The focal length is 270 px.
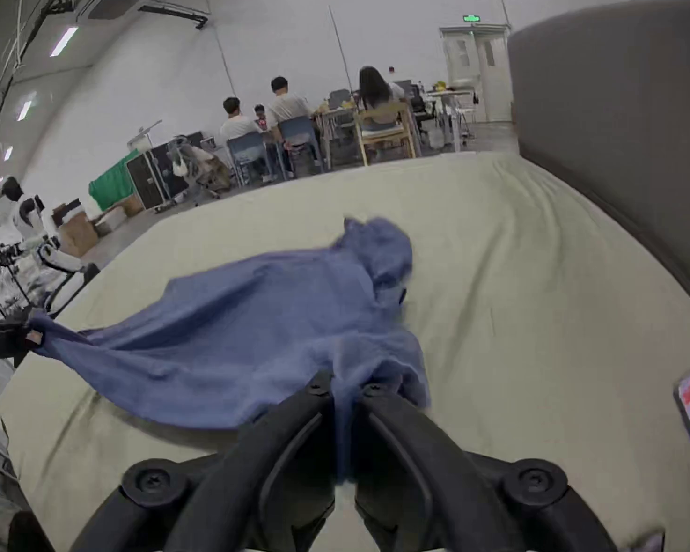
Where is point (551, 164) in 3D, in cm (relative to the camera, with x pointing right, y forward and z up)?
(68.9, 65.8, 36.2)

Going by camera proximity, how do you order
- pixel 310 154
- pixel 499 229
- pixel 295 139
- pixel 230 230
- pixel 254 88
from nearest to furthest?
pixel 499 229 < pixel 230 230 < pixel 295 139 < pixel 310 154 < pixel 254 88

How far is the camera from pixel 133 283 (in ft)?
2.341

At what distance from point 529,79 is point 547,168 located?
1.068 ft

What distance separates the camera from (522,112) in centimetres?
74.5

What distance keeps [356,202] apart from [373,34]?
216.41 inches

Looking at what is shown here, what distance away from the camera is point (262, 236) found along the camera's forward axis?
28.88 inches

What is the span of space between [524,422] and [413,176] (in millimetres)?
821

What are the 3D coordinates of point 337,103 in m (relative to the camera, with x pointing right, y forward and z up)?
(-0.114, 3.518, 2.636)

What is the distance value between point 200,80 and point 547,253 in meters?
7.249

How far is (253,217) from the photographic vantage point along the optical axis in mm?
891

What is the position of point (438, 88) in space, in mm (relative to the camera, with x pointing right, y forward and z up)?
(1037, 2335, 2043)

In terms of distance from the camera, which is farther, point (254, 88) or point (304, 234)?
point (254, 88)

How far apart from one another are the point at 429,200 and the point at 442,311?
1.346 feet

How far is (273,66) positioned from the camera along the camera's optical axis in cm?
438.6

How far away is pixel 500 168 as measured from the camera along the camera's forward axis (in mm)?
760

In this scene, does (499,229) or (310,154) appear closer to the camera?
(499,229)

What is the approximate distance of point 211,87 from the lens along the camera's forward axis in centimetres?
468.3

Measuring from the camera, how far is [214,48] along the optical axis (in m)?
4.068

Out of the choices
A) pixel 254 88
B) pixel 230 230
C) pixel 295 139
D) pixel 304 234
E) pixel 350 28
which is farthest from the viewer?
pixel 254 88

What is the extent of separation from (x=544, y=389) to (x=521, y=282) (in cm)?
18.5

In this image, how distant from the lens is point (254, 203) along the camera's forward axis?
1036 mm

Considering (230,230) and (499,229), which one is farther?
(230,230)
